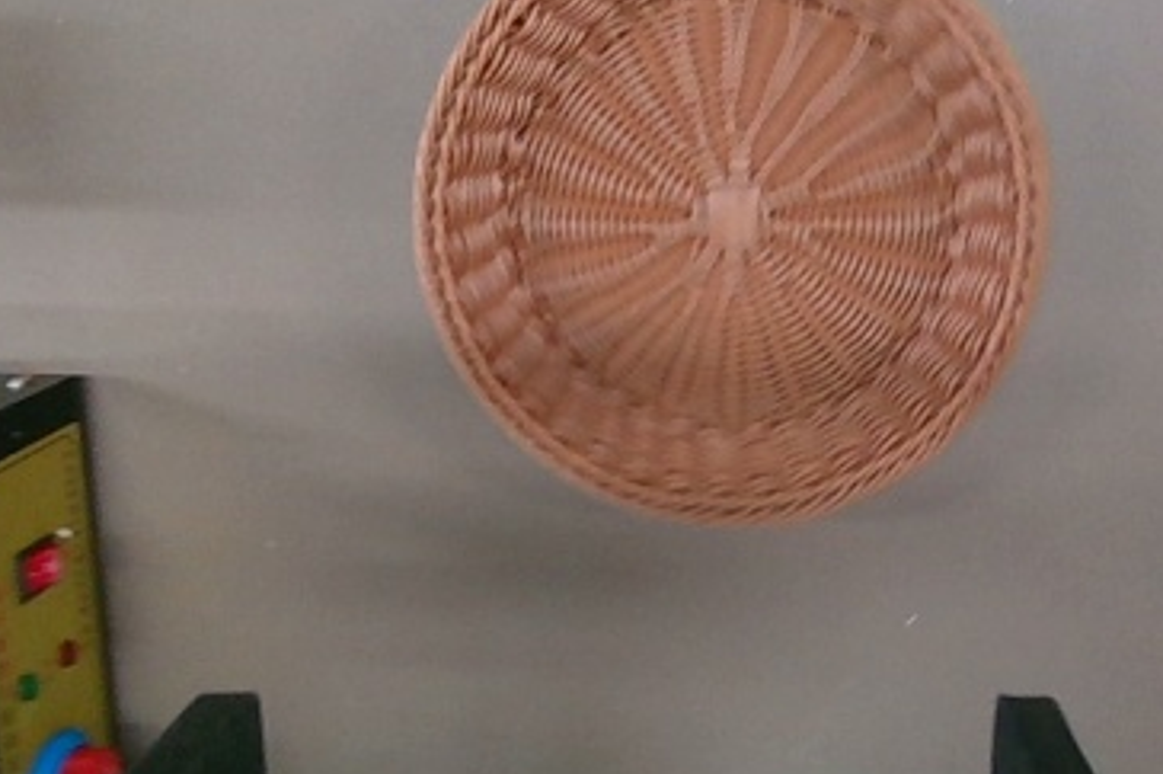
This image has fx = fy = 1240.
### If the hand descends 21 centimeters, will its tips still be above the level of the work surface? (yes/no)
Yes.

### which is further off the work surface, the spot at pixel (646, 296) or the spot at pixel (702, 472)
spot at pixel (702, 472)

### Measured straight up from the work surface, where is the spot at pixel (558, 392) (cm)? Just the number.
3.3

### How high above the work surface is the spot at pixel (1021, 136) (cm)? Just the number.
5.5

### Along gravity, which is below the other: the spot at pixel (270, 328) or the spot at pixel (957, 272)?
spot at pixel (270, 328)

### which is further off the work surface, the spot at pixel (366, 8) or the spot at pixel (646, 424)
spot at pixel (646, 424)

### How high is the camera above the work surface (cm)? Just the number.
62.5

